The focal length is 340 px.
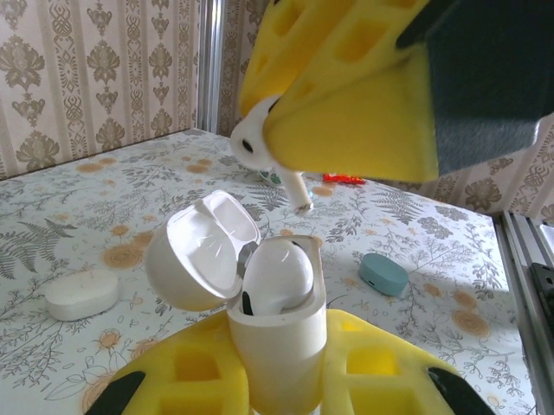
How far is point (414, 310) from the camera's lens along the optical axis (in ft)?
1.244

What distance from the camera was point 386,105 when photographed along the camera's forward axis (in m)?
0.062

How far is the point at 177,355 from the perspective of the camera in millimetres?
68

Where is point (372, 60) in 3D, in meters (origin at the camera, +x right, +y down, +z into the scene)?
(0.017, -0.027, 0.061)

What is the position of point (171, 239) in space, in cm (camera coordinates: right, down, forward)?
(-2.1, 0.6, 6.5)

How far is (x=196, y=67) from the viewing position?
827 millimetres

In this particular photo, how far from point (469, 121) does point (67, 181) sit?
58.8 cm

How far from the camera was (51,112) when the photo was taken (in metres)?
0.547

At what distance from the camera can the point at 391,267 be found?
40.8 centimetres

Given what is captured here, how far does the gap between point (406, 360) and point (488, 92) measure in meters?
0.054

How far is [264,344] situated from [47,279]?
0.363 m

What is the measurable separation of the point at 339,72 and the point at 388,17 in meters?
0.013

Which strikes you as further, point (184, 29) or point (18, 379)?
point (184, 29)

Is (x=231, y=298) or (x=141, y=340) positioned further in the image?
(x=141, y=340)

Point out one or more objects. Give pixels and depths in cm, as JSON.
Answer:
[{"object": "white charging case", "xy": [279, 346], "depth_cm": 6.4}, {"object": "teal case", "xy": [383, 274], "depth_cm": 39.5}, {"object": "closed white case", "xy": [80, 295], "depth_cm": 29.4}]

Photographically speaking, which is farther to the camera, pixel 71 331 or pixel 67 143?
pixel 67 143

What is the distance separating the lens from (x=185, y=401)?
0.056 metres

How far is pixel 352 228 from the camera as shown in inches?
20.68
